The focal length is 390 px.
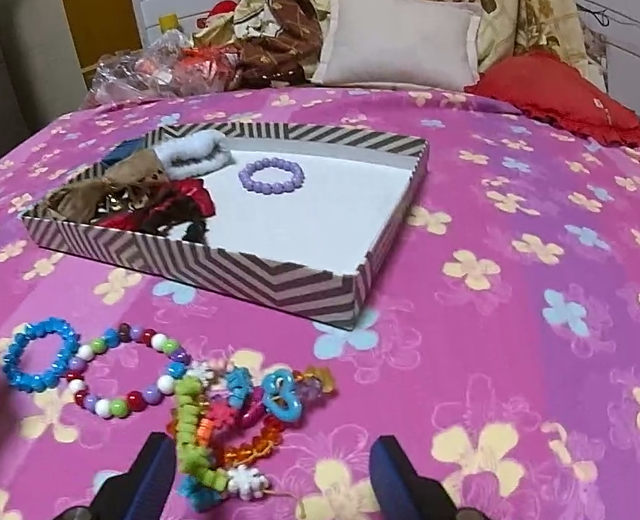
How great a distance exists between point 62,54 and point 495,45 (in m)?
1.641

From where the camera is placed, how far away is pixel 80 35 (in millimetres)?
1158

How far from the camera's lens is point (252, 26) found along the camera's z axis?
3.194ft

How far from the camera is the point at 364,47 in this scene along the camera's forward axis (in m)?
0.882

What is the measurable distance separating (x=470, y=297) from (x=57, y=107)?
76.05 inches

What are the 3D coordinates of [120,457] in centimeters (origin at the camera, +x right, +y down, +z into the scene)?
(-9.2, 8.9, 14.5)

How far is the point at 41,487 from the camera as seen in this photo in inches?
4.97

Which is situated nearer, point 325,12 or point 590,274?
point 590,274

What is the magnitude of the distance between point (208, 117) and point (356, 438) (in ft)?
1.969

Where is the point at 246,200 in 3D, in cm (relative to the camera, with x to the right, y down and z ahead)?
(-6.3, -5.3, 33.4)

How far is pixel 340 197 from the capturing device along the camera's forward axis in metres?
0.327

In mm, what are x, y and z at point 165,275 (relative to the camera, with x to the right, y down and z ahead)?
(-104, 8, 247)

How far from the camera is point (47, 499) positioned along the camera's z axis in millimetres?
122

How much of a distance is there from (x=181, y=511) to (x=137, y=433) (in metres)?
0.048

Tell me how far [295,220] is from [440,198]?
13.0 centimetres

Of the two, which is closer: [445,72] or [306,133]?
[306,133]

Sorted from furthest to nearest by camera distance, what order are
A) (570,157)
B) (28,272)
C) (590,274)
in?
(570,157)
(28,272)
(590,274)

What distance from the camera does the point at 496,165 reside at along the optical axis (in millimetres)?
400

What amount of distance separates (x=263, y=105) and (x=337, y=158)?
0.321m

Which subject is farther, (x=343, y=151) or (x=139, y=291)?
(x=343, y=151)

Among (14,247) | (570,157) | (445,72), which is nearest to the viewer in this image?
(14,247)

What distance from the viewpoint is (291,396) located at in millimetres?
153

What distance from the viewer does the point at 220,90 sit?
2.960ft
